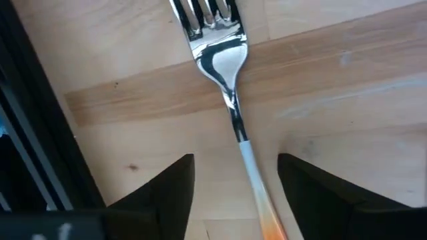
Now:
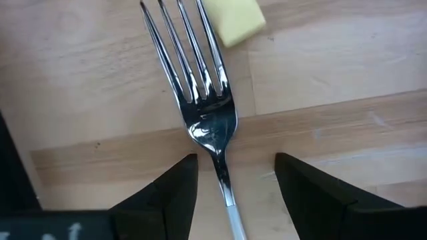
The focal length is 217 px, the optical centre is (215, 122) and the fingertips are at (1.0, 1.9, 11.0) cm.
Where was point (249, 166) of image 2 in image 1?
[266, 101]
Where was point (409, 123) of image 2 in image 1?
out of view
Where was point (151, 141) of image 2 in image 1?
[163, 79]
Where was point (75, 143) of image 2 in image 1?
[97, 84]
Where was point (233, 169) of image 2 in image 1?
[247, 104]
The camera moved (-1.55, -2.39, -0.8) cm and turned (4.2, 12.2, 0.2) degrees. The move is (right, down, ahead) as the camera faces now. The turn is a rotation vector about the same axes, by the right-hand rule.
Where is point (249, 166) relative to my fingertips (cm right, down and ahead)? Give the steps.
Match in image 1: (266, 101)
Lens distortion: small
With the camera's turn undone = (266, 101) rotated by (-4.2, -12.2, -0.2) degrees = (219, 117)
Shift in y = 117 − 166 = -49 px
Pixels from centre = 117 − 122 = -5 px
Depth = (focal length × move down − pixels from centre × move ahead) ÷ shift = (217 × (-2.39) − (-5) × (-0.8)) ÷ (-49) = (-518.63 − 4) ÷ (-49) = -522.63 ÷ (-49) = 10.7 cm
Right of the camera = (x − centre x) × depth ÷ focal length = (249 − 215) × 10.7 ÷ 217 = 1.7 cm
Down from the camera = (y − centre y) × depth ÷ focal length = (166 − 122) × 10.7 ÷ 217 = 2.2 cm
Offset = (right, down, depth) − fingertips = (1.7, 2.2, 10.7) − (1.0, 1.9, 11.0) = (0.7, 0.3, -0.3) cm
Between the fingers? yes
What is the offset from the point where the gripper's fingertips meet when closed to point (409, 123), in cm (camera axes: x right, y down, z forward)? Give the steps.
Match in image 1: out of view, so can't triangulate
Estimated depth ≈ 9.6 cm
Right of the camera ≈ 8.7 cm
Down from the camera ≈ 0.0 cm
Offset = (right, down, depth) − fingertips = (8.7, 0.0, 9.6) − (1.0, 1.9, 11.0) = (7.7, -1.9, -1.4) cm
Between the fingers? no
